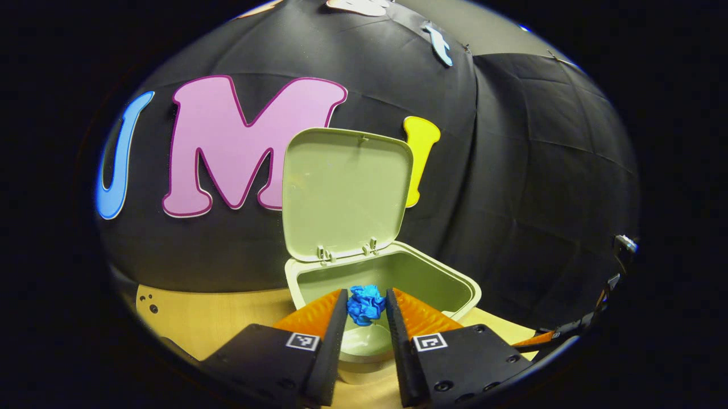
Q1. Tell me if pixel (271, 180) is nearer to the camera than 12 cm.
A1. No

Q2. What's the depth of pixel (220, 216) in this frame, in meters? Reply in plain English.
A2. The distance between the lens and pixel (220, 216) is 0.271 m.

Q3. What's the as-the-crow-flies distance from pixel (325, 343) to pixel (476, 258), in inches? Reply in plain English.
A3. Going straight from pixel (325, 343) to pixel (476, 258) covers 31.3 in.

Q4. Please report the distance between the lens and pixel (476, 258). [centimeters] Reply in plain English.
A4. The range from the camera to pixel (476, 258) is 65.7 cm.

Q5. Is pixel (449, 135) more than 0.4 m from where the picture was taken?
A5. Yes

